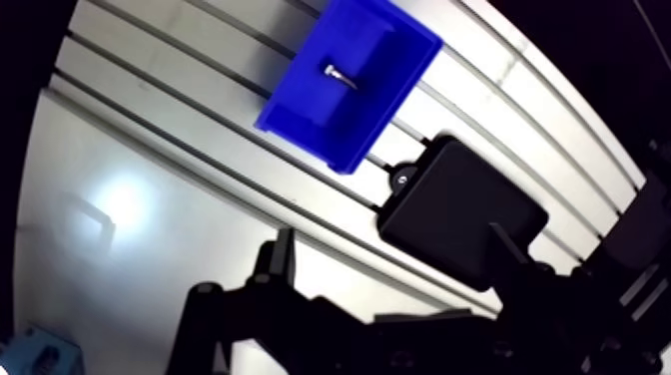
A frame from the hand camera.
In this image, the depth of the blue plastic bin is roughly 37.7cm.
